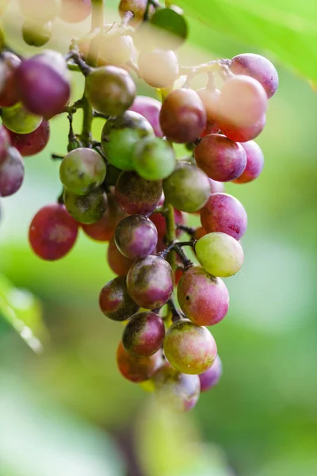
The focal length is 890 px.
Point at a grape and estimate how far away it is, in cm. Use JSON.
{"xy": [42, 87], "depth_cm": 24.0}
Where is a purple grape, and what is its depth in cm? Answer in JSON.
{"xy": [150, 282], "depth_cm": 28.1}
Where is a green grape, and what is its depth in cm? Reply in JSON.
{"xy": [124, 138], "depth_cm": 26.8}
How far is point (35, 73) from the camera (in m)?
0.24
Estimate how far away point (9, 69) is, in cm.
25.5
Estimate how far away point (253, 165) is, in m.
0.32
